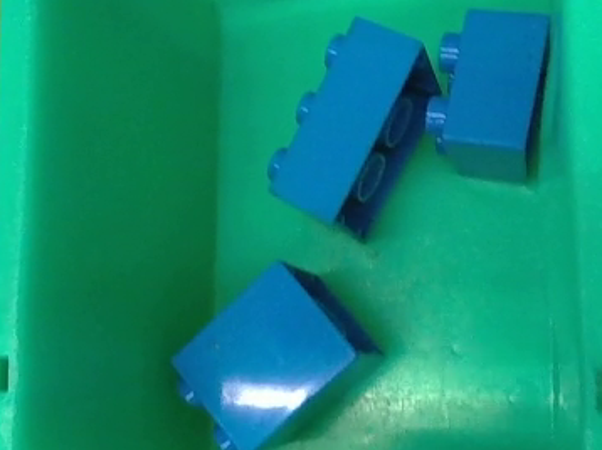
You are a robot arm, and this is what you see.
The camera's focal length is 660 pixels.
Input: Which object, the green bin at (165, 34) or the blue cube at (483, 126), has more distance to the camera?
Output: The green bin
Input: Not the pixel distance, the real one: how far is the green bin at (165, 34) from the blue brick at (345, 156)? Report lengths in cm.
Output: 6.4 centimetres
